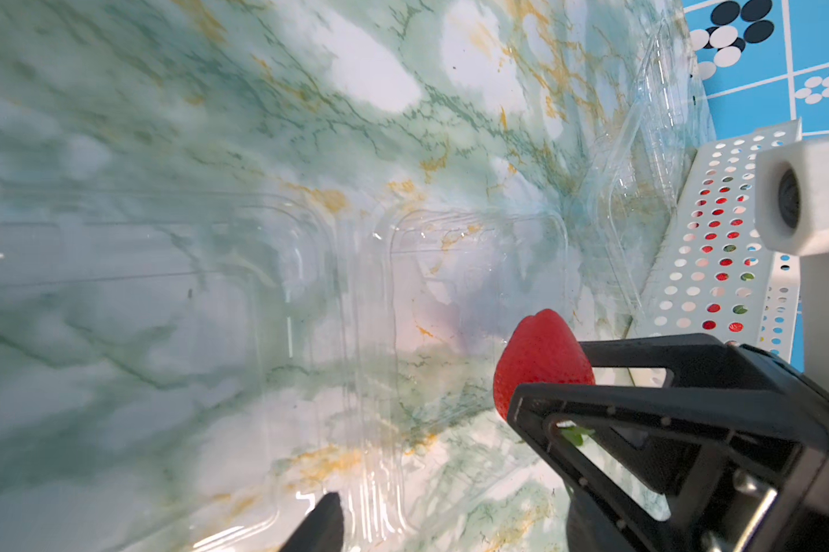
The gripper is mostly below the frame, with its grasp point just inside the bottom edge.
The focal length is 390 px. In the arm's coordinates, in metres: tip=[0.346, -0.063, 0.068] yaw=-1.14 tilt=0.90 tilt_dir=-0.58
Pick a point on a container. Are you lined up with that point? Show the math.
Container: at (475, 280)
Spot straight below the gripper: (331, 446)
Offset right in the picture ≈ 0.073 m
Offset up in the picture ≈ 0.053 m
Picture right, in the arm's axes = (cos(yaw), sin(yaw)) = (cos(-1.14), sin(-1.14)) = (0.418, -0.909)
Picture up, in the arm's axes = (-sin(yaw), cos(yaw)) = (0.909, 0.418)
Move = offset right × picture right + offset up × picture up = 0.073 × (0.418, -0.909) + 0.053 × (0.909, 0.418) = (0.079, -0.044) m
Goal = tip + move = (0.346, -0.063) + (0.079, -0.044) = (0.425, -0.107) m
Length of the move = √(0.079² + (-0.044)²) = 0.090 m
Lined up (within 0.02 m)? 0.090 ≥ 0.02, so no
